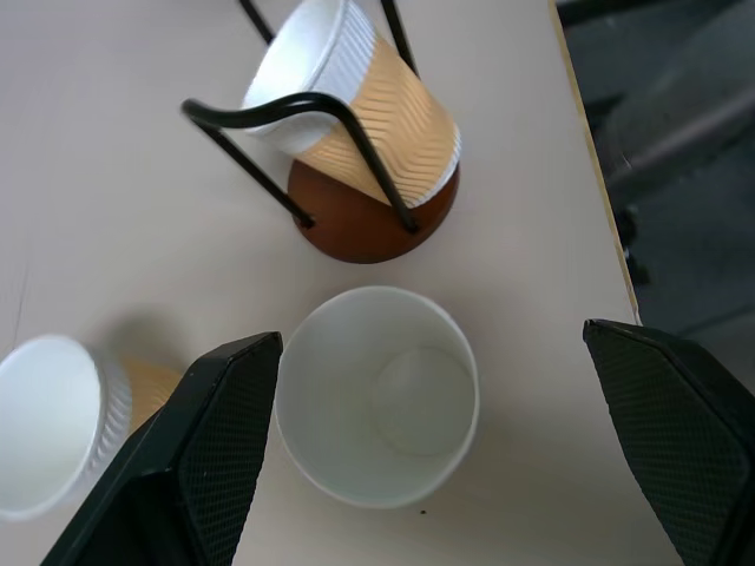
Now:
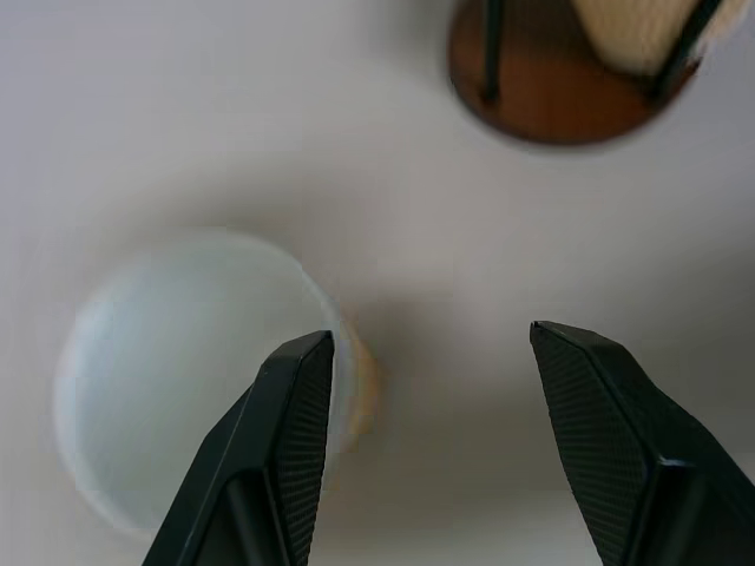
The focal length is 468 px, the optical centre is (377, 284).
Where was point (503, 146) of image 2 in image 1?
[320, 261]
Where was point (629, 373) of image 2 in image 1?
on the gripper
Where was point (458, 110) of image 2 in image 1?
[295, 232]
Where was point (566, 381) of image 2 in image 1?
on the gripper
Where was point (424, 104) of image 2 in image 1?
[273, 226]
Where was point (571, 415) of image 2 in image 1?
on the gripper
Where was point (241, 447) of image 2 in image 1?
on the gripper
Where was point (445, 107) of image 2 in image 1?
[287, 230]
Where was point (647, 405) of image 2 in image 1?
on the gripper
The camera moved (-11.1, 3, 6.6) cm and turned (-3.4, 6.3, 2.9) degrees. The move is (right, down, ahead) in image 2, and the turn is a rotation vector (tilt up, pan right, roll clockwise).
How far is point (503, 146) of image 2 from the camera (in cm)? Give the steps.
Match in image 1: (320, 261)
Lens distortion: small
Without the rotation = (320, 261) rotated by (3.4, -6.3, -2.9) degrees = (265, 237)
Disparity in x = 265 - 503 = -238 px
Pixels from centre = 265 - 377 = -112 px
Depth = (focal length * move right - pixels from centre * move ahead) / disparity = (468 * (-11.1) - (-112) * 6.6) / (-238) = (-5194.8 - (-739.2)) / (-238) = -4455.6 / (-238) = 18.7 cm
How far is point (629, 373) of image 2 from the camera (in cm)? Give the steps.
Match in image 1: it moves with the camera, so can't triangulate
Depth by eye: about 7.3 cm
